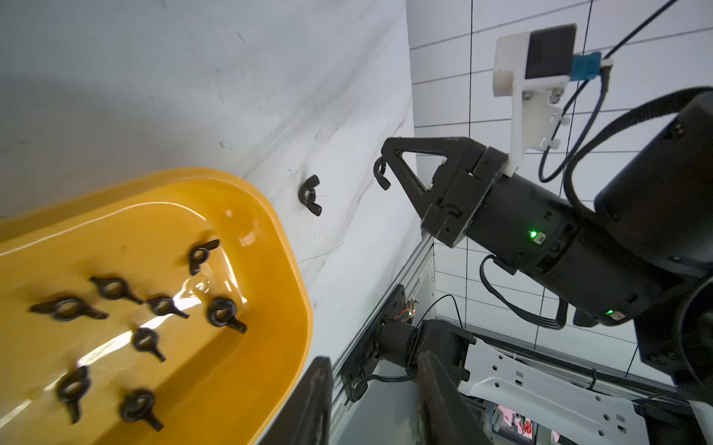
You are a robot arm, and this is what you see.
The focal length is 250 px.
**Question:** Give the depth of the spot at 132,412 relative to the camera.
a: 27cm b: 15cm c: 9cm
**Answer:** b

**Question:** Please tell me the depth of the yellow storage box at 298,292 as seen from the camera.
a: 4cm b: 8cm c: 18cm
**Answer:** c

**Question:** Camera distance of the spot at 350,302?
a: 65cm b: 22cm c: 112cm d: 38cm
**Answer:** d

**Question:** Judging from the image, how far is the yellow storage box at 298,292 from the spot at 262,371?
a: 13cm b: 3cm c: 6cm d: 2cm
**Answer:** c

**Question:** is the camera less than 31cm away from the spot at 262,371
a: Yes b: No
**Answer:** a

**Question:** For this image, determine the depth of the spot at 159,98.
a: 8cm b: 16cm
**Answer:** b

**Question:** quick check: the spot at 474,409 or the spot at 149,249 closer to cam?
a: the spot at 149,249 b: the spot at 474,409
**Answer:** a

